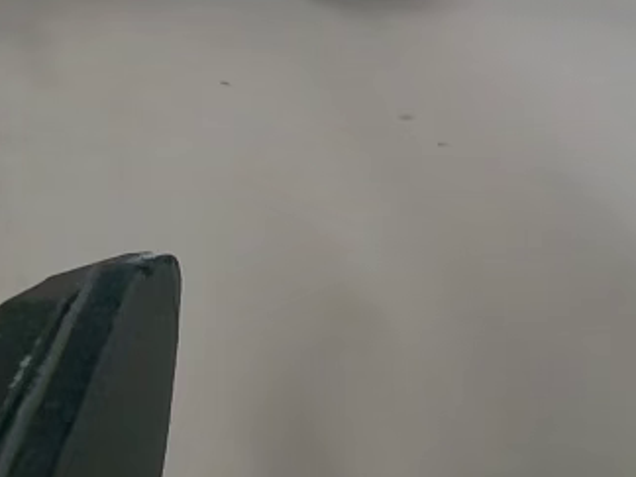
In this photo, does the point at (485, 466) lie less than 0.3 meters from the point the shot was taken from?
yes
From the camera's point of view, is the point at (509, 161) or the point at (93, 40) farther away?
the point at (93, 40)
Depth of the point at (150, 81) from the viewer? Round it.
0.25 meters
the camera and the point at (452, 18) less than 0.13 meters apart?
no
